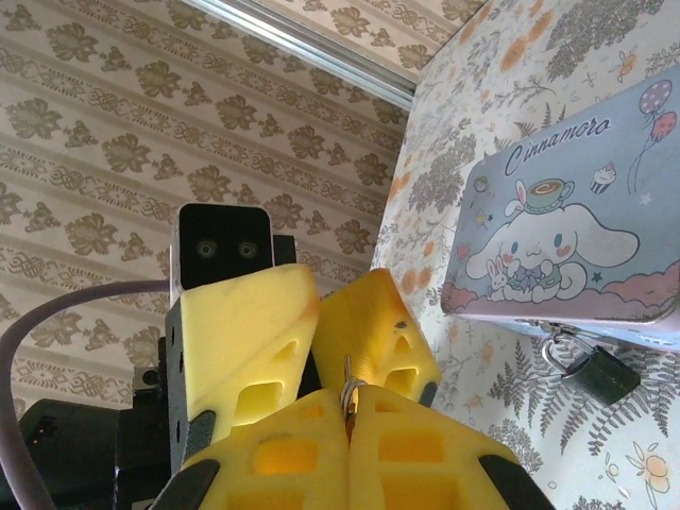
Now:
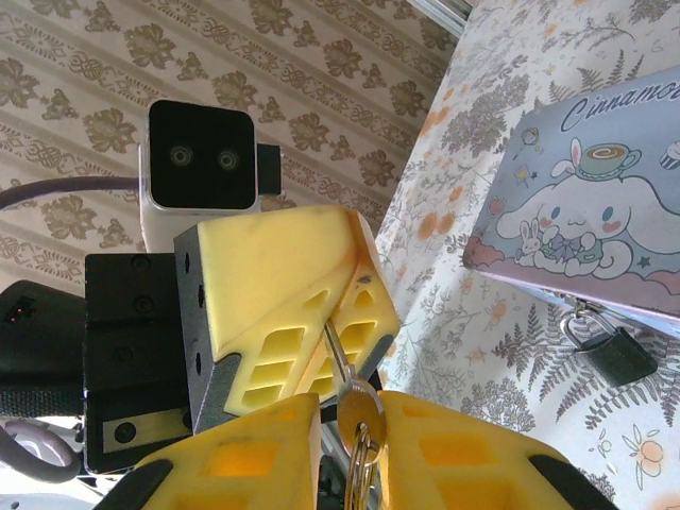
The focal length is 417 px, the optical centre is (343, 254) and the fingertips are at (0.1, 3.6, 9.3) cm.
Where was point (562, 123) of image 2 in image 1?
[505, 169]
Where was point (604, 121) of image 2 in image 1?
[538, 162]
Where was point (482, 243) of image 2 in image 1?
[456, 287]
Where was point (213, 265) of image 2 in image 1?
[191, 329]
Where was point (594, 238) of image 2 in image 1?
[551, 264]
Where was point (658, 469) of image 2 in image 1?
[666, 483]
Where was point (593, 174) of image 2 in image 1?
[539, 208]
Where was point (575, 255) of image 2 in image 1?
[538, 282]
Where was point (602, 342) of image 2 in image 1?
[584, 363]
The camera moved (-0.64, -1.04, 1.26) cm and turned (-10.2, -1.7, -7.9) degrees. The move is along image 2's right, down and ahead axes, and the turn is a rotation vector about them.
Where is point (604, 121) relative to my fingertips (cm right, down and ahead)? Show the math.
In image 1: (538, 162)
Lens distortion: small, but the parallax is too slight for a reliable depth
Estimated depth ≈ 23.9 cm
Right of the camera ≈ 15.2 cm
Down from the camera ≈ -7.7 cm
From the fingertips = (right, down, depth) - fingertips = (15.2, -7.7, 23.9) - (0.1, 3.6, 9.3) = (15.1, -11.3, 14.6) cm
Would the fingertips close on that exact spot? no
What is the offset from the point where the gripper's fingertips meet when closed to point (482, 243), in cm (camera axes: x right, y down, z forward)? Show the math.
In image 1: (456, 287)
Lens distortion: small
Without the rotation = (456, 287) rotated by (10.2, 1.7, 7.9) degrees = (469, 229)
Shift in y = 229 - 243 = -14 px
Pixels from centre = 229 - 254 = -25 px
Depth = (focal length · move down - pixels from centre · move ahead) / shift = (417 · (-1.04) - (-25) · 1.26) / (-14) = (-433.68 - (-31.5)) / (-14) = -402.18 / (-14) = 28.7 cm
Right of the camera = (x - centre x) · depth / focal length = (482 - 343) · 28.7 / 417 = 9.6 cm
Down from the camera = (y - centre y) · depth / focal length = (243 - 254) · 28.7 / 417 = -0.8 cm
From the fingertips = (right, down, depth) - fingertips = (9.6, -0.8, 28.7) - (0.1, 3.6, 9.3) = (9.5, -4.4, 19.4) cm
Would the fingertips close on that exact spot? no
